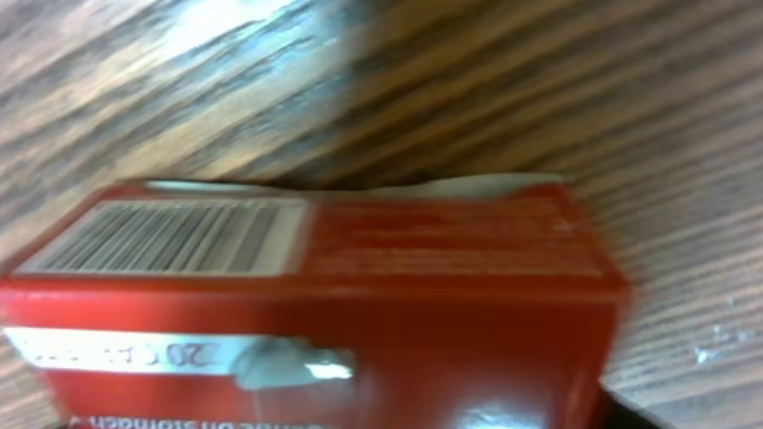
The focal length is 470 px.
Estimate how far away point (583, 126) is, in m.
0.068
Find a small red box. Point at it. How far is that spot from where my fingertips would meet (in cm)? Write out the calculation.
Where the fingertips would meet: at (354, 407), depth ~ 9.5 cm
Small red box: at (448, 299), depth ~ 4.9 cm
Ahead = object depth - fingertip depth = 4.9 - 9.5 = -4.6 cm
Right of the fingertips ~ 1.0 cm
Down from the fingertips ~ -2.8 cm
Straight-line distance = sqrt(ahead**2 + right**2 + down**2) = sqrt((-4.6)**2 + 1.0**2 + (-2.8)**2) = 5.5 cm
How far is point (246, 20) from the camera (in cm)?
6.3
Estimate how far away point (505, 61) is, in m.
0.064
